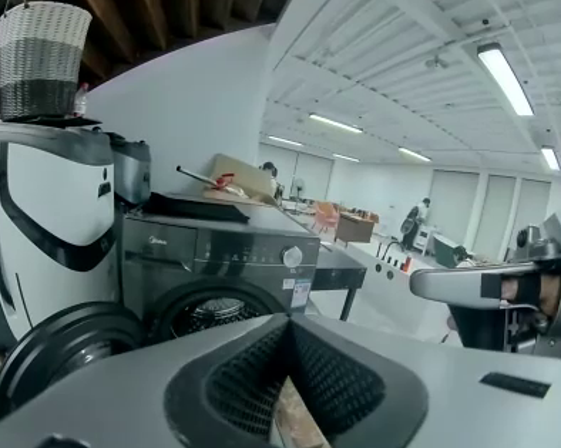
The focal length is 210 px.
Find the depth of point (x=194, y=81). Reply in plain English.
From where the picture was taken, point (x=194, y=81) is about 1.60 m away.

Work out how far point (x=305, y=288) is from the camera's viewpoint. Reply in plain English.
From the lens, point (x=305, y=288) is about 0.72 m away.

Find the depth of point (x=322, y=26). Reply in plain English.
In this image, the depth of point (x=322, y=26) is roughly 1.63 m.

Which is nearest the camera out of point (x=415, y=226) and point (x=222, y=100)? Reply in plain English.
Of point (x=415, y=226) and point (x=222, y=100), the shallower in depth is point (x=222, y=100).

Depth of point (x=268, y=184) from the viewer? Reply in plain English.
The depth of point (x=268, y=184) is 2.03 m.

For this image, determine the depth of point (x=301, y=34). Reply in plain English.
Point (x=301, y=34) has a depth from the camera of 1.59 m.

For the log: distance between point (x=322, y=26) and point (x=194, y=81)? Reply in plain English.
Point (x=322, y=26) and point (x=194, y=81) are 1.39 m apart.

